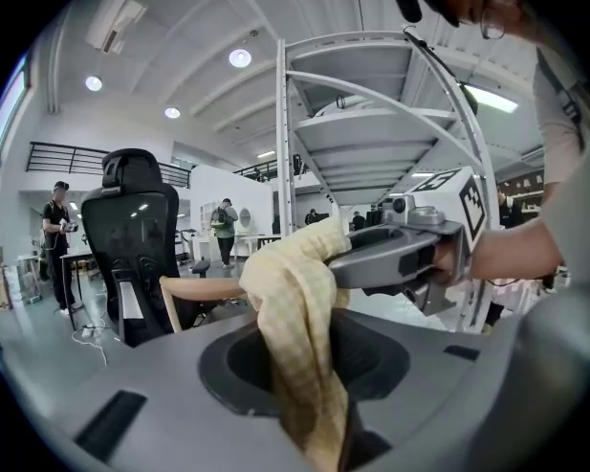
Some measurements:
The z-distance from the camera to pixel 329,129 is 0.422 m.
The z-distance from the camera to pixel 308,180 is 4.720 m.
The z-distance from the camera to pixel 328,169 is 0.804 m.
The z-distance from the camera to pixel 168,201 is 0.441 m.
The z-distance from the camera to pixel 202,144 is 5.257 m.
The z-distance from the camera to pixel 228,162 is 6.874 m.
